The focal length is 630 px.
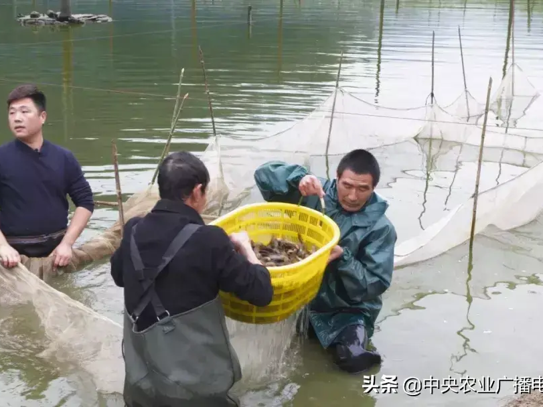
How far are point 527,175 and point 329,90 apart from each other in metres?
7.33

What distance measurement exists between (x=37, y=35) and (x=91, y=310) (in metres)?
18.9

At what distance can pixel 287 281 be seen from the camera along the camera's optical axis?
8.95 ft

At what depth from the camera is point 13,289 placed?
385 centimetres

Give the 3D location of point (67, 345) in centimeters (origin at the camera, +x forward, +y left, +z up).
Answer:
(344, 113, -78)

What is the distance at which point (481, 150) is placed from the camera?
4973mm

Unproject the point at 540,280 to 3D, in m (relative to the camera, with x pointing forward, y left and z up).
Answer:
(4.85, -2.06, -0.59)

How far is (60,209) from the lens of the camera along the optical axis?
4.13 m

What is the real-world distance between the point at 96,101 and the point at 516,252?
7.64 m

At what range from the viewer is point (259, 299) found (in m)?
2.56

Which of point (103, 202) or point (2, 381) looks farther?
point (103, 202)

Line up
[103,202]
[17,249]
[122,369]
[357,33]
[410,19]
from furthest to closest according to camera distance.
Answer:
[410,19] → [357,33] → [103,202] → [17,249] → [122,369]

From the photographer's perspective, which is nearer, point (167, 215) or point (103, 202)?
point (167, 215)

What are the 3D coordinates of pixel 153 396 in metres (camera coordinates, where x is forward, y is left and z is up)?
(2.53, 0.48, -0.78)

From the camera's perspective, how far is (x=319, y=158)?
26.2 ft

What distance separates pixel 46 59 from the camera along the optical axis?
15101mm

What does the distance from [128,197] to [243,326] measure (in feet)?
10.8

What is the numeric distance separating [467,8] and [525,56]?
60.7 feet

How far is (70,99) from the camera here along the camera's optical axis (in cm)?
1077

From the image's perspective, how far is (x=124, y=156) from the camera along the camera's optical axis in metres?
7.70

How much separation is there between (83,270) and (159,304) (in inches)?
103

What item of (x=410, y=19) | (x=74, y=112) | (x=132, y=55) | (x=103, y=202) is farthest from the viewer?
(x=410, y=19)

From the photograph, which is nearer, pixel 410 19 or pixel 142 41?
pixel 142 41
